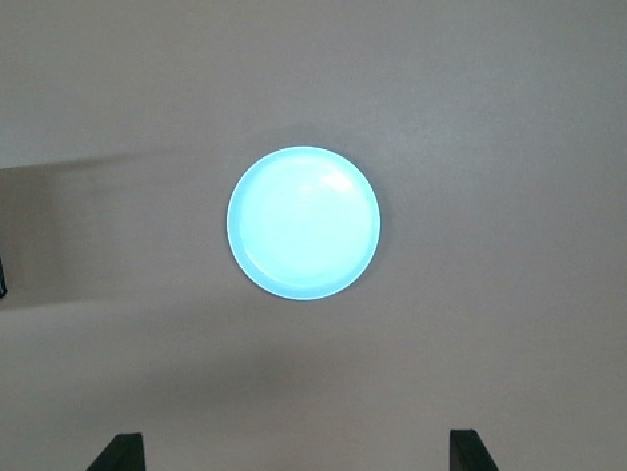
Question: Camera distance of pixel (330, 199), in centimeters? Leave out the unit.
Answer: 63.3

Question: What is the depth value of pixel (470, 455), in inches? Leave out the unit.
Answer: 5.0

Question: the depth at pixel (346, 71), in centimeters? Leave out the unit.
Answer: 62.5

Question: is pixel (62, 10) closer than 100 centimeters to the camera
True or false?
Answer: true

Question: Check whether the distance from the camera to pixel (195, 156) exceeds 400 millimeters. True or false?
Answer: true

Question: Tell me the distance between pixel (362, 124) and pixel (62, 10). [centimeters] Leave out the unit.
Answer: 38.3

